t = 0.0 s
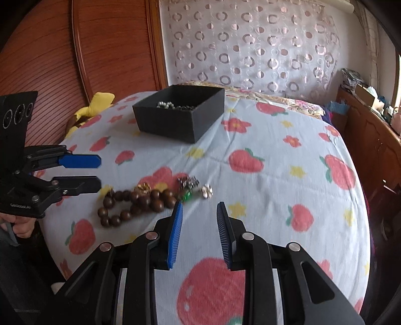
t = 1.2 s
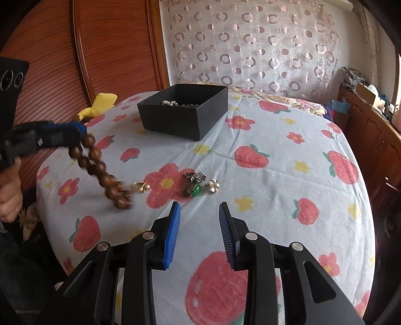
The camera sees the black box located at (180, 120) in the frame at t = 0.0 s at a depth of 8 in.
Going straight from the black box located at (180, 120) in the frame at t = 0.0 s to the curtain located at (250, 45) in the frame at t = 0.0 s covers 78 in.
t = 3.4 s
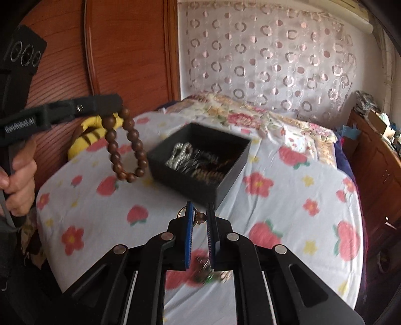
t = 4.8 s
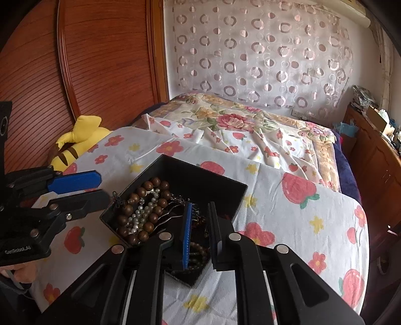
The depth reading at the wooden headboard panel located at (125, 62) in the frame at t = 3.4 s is 29 in.
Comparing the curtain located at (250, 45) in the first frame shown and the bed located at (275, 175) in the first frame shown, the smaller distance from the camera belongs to the bed.
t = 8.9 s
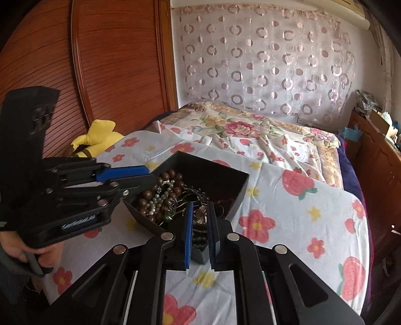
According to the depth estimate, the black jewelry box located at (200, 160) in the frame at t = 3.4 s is 11 in from the camera.
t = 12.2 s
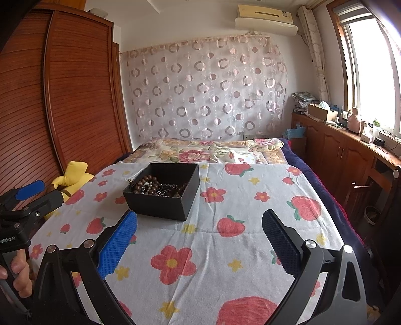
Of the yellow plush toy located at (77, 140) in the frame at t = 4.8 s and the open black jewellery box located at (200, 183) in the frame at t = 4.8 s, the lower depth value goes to the open black jewellery box.
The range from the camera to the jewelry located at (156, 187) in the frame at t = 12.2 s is 14 in.
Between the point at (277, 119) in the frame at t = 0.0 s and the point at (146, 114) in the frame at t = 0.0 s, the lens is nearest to the point at (146, 114) in the frame at t = 0.0 s.
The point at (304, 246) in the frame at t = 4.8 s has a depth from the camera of 6 in.
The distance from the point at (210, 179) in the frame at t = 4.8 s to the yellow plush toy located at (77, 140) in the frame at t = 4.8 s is 25 in.
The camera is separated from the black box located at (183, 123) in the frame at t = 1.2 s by 9 in.
